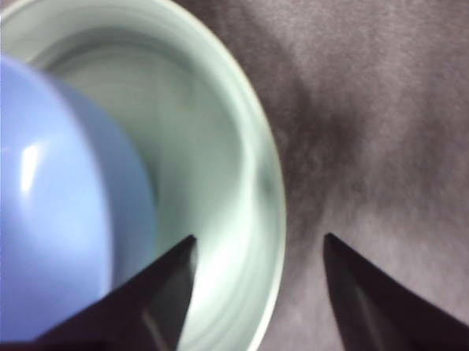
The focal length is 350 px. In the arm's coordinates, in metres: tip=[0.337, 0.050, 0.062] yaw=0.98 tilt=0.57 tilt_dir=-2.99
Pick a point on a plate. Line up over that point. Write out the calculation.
Plate: pixel (114, 39)
Spot straight below the gripper: (273, 240)
Error right in the picture: about -0.092 m
Error up in the picture: about 0.092 m
Picture right, in the arm's axes = (cos(yaw), sin(yaw)) = (cos(0.98), sin(0.98)) = (0.557, 0.830)
Picture up, in the arm's axes = (-sin(yaw), cos(yaw)) = (-0.830, 0.557)
Move = error right * picture right + error up * picture up = -0.092 * (0.557, 0.830) + 0.092 * (-0.830, 0.557) = (-0.128, -0.025) m
Target = tip + move = (0.337, 0.050) + (-0.128, -0.025) = (0.209, 0.025) m
Length of the move = sqrt((-0.128)^2 + (-0.025)^2) = 0.130 m
Already lined up (within 0.02 m)? 0.130 >= 0.02, so no
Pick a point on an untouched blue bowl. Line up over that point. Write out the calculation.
Untouched blue bowl: pixel (77, 234)
Spot straight below the gripper: (273, 240)
Error right in the picture: about -0.108 m
Error up in the picture: about -0.008 m
Picture right, in the arm's axes = (cos(yaw), sin(yaw)) = (cos(0.98), sin(0.98)) = (0.557, 0.830)
Picture up, in the arm's axes = (-sin(yaw), cos(yaw)) = (-0.830, 0.557)
Move = error right * picture right + error up * picture up = -0.108 * (0.557, 0.830) + (-0.008) * (-0.830, 0.557) = (-0.054, -0.094) m
Target = tip + move = (0.337, 0.050) + (-0.054, -0.094) = (0.283, -0.044) m
Length of the move = sqrt((-0.054)^2 + (-0.094)^2) = 0.108 m
Already lined up (within 0.02 m)? 0.108 >= 0.02, so no
